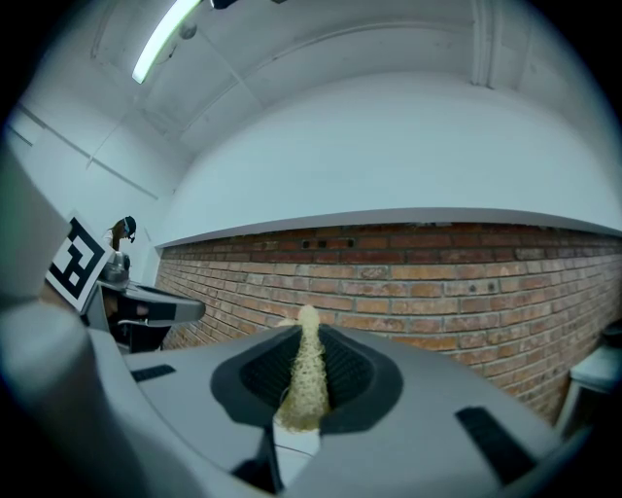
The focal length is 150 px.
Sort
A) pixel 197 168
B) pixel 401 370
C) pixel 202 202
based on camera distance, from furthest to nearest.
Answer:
pixel 197 168 → pixel 202 202 → pixel 401 370

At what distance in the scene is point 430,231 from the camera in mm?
457

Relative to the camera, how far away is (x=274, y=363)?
0.242 ft

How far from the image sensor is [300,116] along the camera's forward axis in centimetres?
82.6

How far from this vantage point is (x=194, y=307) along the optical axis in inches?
5.60

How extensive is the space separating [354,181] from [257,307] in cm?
66.8

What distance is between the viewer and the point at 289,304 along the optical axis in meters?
0.578

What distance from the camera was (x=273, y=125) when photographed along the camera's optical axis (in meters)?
0.926

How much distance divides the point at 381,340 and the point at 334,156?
0.670 metres

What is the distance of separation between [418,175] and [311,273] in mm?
532

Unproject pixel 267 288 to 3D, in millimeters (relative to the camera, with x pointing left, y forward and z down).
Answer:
(207, 642, 168)

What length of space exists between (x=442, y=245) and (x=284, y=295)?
0.644 metres

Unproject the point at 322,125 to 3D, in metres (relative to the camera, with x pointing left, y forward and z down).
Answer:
(-0.051, 0.680, -0.710)

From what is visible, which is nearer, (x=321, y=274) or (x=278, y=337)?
(x=278, y=337)

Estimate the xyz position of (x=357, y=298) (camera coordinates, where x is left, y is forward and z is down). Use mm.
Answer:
(-154, 490, 163)

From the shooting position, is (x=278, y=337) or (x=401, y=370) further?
(x=278, y=337)

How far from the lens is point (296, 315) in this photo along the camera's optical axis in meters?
0.549

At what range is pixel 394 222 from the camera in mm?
475

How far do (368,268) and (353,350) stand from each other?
1.551 feet

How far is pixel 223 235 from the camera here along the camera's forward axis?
797 millimetres

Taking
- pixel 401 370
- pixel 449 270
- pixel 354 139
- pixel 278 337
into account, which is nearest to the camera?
pixel 401 370

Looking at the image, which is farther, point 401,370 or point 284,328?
point 284,328

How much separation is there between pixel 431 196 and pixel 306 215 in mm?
414
